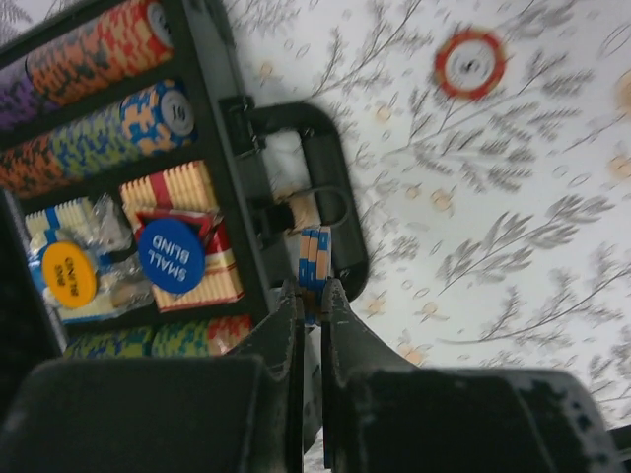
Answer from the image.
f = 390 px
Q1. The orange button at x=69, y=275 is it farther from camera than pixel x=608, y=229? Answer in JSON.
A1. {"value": true}

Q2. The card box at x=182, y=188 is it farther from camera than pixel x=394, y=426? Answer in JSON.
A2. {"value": true}

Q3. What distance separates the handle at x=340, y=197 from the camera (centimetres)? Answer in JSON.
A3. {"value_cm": 25.2}

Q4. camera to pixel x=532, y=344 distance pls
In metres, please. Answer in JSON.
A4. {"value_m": 0.251}

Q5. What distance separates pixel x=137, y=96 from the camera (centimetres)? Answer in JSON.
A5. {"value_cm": 23.4}

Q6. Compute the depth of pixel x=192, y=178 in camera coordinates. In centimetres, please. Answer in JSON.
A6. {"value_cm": 23.7}

